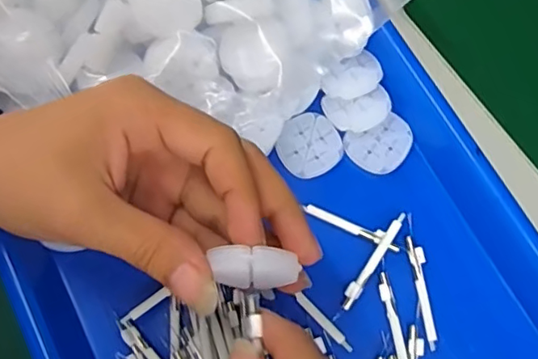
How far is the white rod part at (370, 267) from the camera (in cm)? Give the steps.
Endpoints: (404, 212), (342, 308)
Physical size ≈ 6.0 cm
Size in pixels = √((404 - 342)² + (308 - 212)²) = 114 px
Focal length ≈ 560 px
Distance = focal length · physical size / size in pixels = 560 · 6.0 / 114 = 29.5 cm
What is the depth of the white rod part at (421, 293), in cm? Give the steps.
Endpoints: (411, 236), (434, 350)
Physical size ≈ 6.2 cm
Size in pixels = √((434 - 411)² + (350 - 236)²) = 116 px
Distance = focal length · physical size / size in pixels = 560 · 6.2 / 116 = 29.9 cm
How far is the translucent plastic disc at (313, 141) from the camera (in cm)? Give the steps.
Endpoints: (290, 118), (326, 172)
Physical size ≈ 3.6 cm
Size in pixels = √((326 - 290)² + (172 - 118)²) = 65 px
Distance = focal length · physical size / size in pixels = 560 · 3.6 / 65 = 31.0 cm
